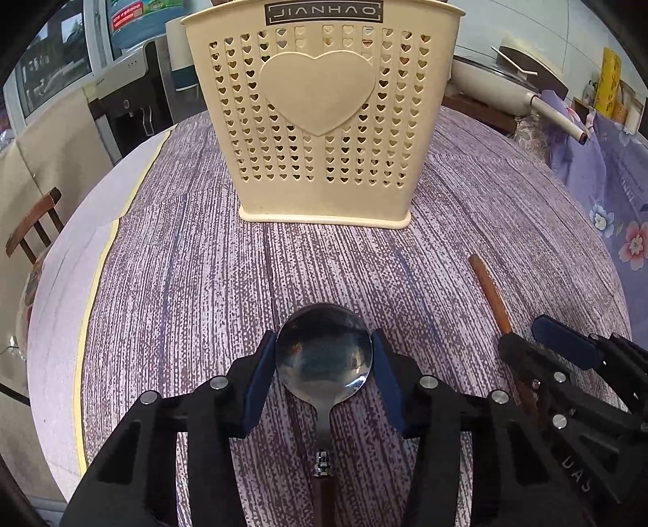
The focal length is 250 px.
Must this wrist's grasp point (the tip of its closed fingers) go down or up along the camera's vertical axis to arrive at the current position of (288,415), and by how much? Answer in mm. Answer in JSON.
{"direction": "down", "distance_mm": 34}

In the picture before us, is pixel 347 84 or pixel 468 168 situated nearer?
pixel 347 84

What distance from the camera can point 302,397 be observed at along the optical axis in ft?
0.333

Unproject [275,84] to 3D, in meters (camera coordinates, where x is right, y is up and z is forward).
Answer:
(-0.025, 0.094, 0.097)

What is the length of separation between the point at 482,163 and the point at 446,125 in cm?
12.6

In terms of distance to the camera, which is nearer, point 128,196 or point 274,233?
point 274,233

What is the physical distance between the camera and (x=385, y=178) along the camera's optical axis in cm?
14.5

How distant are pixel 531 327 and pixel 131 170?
0.494 m

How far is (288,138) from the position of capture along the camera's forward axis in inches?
4.99

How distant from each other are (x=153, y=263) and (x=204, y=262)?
49 mm

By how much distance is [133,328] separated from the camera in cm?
12.9

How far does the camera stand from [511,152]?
0.932 ft

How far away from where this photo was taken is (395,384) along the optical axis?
0.078 meters

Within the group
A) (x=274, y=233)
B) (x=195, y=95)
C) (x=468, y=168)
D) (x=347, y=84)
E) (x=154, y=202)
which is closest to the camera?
(x=347, y=84)

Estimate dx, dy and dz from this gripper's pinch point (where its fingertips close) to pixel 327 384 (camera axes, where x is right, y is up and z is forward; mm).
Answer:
(1, -15, -29)

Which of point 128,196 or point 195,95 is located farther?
point 195,95

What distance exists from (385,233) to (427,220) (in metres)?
0.039

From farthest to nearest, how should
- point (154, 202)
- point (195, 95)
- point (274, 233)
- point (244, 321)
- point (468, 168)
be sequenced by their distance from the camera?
point (195, 95)
point (468, 168)
point (154, 202)
point (274, 233)
point (244, 321)

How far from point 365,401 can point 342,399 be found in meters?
0.015

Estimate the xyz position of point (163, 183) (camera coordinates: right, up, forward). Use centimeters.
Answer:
(-18.6, 10.2, 22.9)

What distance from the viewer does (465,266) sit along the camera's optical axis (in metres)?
0.154

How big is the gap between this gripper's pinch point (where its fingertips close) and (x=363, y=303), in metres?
0.029

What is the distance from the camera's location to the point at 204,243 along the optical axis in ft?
0.562

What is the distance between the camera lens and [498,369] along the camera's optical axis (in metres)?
0.111

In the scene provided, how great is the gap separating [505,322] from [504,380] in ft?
0.121

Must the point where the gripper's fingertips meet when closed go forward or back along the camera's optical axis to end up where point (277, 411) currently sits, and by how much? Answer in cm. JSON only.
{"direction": "back", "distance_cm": 2.4}

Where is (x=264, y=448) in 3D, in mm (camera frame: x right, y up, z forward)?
(-29, -84, 94)
